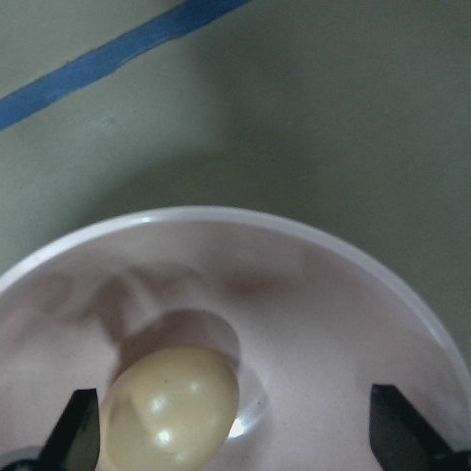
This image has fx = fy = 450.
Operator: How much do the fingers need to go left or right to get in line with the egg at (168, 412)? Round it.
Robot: 2 cm to the left.
